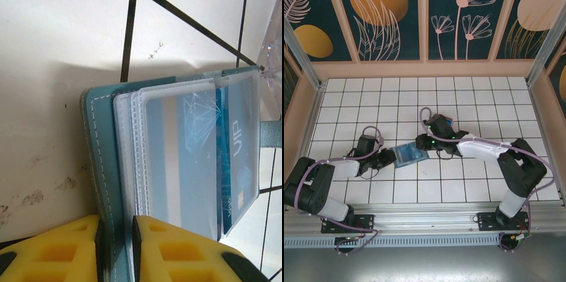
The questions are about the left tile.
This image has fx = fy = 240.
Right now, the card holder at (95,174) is 1 in from the gripper tips.
